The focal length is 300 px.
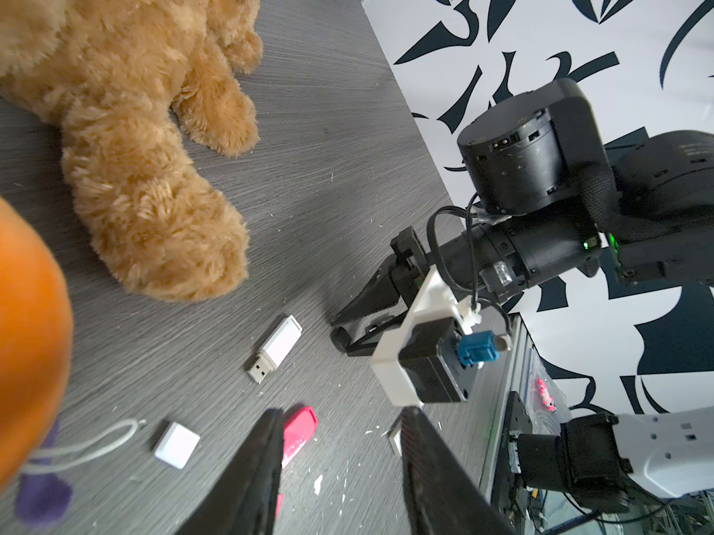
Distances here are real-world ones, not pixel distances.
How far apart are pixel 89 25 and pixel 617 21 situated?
677mm

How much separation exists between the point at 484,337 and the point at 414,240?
92 millimetres

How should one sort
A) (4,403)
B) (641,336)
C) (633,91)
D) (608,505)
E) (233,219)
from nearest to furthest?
(4,403), (233,219), (608,505), (633,91), (641,336)

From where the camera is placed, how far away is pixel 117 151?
4.94 inches

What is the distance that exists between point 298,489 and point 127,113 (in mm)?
238

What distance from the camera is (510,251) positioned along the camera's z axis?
0.21 m

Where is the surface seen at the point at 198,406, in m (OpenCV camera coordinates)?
(-0.097, 0.079, 0.179)

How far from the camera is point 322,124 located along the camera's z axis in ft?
1.20

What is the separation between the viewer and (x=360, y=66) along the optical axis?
0.49 metres

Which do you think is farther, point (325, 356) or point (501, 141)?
point (325, 356)

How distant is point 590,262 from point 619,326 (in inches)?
21.50

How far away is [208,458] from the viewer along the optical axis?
0.18 m

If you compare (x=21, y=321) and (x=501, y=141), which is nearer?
(x=21, y=321)

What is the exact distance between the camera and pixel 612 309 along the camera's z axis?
0.62 m

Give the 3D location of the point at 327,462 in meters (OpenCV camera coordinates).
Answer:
(-0.024, 0.143, 0.237)

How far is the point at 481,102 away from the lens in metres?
0.60

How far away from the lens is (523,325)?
705 mm

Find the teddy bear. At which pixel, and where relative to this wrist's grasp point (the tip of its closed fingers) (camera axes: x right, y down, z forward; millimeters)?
(142, 184), offset (-88, -81, 28)
